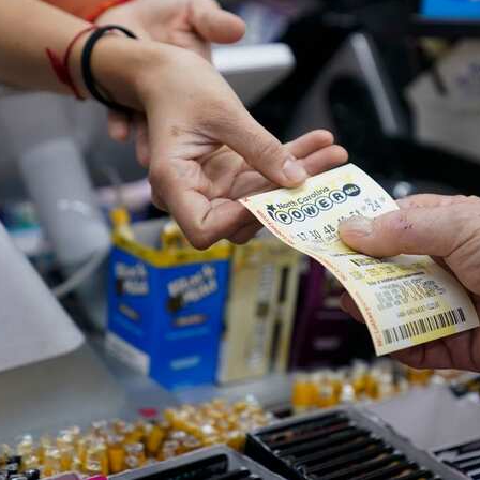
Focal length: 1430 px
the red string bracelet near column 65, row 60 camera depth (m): 1.035
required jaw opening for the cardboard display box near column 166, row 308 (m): 0.092
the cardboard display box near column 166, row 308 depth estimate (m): 1.080
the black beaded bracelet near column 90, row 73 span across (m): 0.056
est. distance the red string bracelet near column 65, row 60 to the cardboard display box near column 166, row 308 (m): 0.199
